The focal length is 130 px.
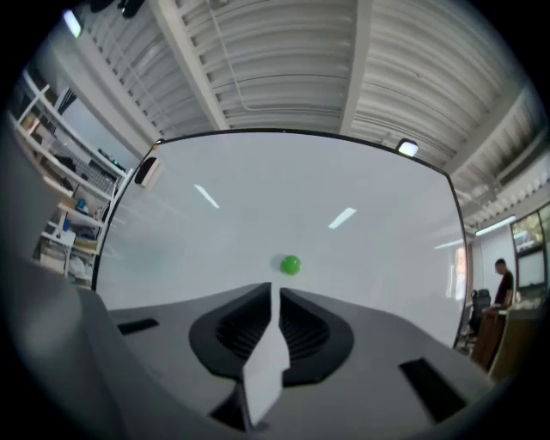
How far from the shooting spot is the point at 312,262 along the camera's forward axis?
20.0cm

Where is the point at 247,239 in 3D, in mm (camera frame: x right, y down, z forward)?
(-47, 38, 226)

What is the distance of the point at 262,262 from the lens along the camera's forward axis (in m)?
0.209

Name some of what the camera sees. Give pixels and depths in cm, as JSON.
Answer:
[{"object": "magnet", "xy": [290, 266], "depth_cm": 19.3}]

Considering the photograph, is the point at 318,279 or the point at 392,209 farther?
the point at 392,209

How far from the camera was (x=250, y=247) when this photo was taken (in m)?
0.220

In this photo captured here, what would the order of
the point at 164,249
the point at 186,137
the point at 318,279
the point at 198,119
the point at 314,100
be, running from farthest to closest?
the point at 198,119
the point at 314,100
the point at 186,137
the point at 164,249
the point at 318,279

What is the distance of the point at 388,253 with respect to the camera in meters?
0.184

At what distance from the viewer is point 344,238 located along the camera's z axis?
20.6 cm

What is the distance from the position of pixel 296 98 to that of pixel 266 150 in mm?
1366

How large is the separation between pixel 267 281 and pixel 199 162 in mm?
348

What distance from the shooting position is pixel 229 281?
0.204 metres

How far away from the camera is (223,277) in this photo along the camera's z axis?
0.681ft

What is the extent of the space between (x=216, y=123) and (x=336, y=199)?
1840 mm

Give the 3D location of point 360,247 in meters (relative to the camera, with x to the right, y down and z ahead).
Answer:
(0.147, 0.051, 0.196)

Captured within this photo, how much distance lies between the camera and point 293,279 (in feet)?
0.637

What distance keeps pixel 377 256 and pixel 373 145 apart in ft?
0.964

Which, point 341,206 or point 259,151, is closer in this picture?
point 341,206
